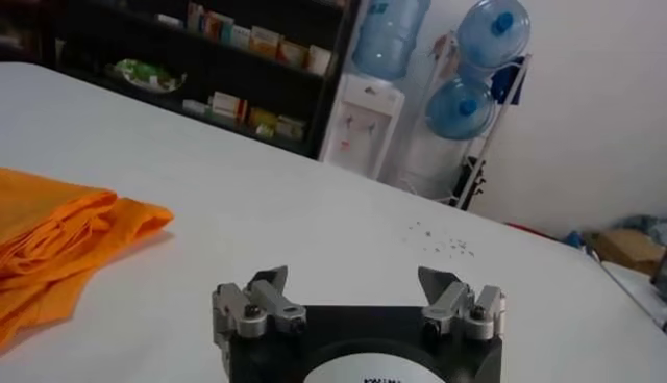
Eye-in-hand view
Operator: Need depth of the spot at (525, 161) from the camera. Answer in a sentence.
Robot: From the lens, the spot at (525, 161) is about 1870 mm away.
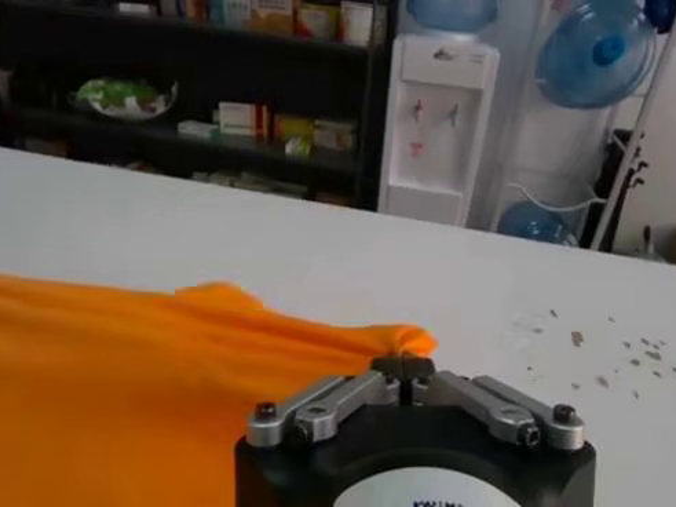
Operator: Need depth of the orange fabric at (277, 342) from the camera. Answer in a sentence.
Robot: From the lens, the orange fabric at (277, 342) is about 285 mm away.
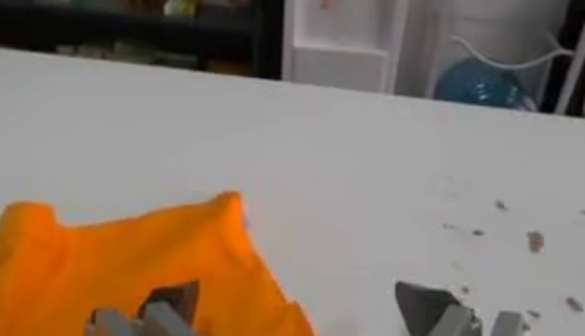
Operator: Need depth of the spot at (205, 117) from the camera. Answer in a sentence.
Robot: From the lens, the spot at (205, 117) is about 376 mm away.
